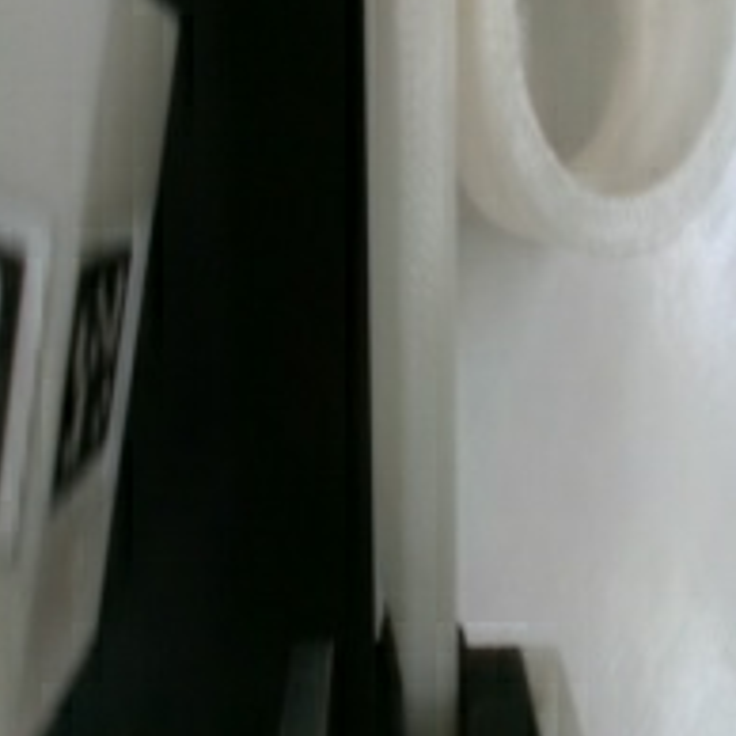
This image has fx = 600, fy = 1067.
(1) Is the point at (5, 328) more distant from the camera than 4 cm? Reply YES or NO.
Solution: YES
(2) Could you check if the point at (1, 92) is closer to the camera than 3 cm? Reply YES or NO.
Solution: NO
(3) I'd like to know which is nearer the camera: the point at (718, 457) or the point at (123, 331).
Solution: The point at (123, 331)
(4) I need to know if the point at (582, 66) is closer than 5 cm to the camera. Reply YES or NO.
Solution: NO
